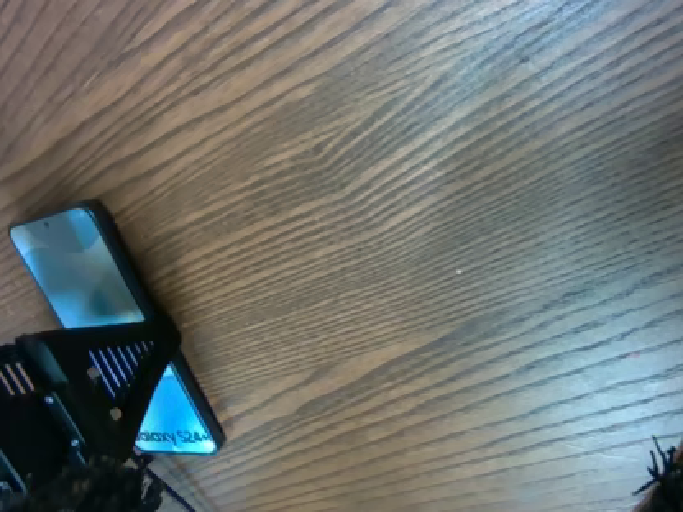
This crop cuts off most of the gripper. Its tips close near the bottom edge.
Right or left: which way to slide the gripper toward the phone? Left
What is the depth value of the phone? 10.7 inches
